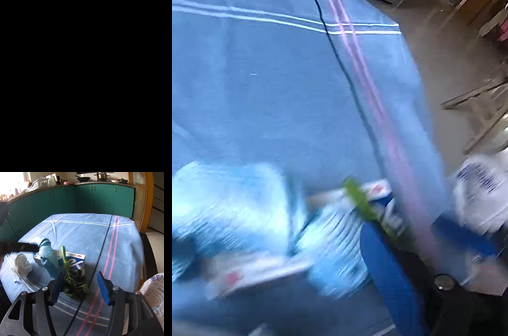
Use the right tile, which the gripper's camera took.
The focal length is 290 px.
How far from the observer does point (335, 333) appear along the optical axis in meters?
0.16

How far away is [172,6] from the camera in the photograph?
20.1cm

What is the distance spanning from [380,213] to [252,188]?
0.09 m

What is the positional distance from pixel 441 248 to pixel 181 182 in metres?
0.23

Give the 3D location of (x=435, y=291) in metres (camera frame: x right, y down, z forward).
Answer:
(0.031, 0.037, 0.080)

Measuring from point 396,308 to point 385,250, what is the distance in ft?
0.07

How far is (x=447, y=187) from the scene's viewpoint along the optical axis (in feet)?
0.97

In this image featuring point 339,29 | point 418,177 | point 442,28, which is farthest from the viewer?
point 442,28

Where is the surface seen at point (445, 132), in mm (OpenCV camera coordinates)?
(556, -168, 1419)

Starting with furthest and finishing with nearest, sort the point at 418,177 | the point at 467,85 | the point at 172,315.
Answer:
the point at 467,85 > the point at 418,177 > the point at 172,315

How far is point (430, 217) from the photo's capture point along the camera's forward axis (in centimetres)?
26.1

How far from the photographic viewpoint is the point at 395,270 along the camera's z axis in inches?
3.69

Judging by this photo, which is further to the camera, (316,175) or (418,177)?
(418,177)

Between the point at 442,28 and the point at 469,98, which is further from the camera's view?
the point at 442,28

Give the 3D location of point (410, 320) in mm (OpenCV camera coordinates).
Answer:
(24, 46, 77)

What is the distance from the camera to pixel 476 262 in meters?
0.28

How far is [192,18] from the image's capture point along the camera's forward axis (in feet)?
0.68

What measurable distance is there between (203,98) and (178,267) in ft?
0.39

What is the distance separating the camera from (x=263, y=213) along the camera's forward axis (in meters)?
0.13

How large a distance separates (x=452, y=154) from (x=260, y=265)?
1381mm

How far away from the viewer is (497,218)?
0.48 meters

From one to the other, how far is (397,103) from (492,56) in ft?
12.92

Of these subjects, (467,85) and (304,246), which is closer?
(304,246)
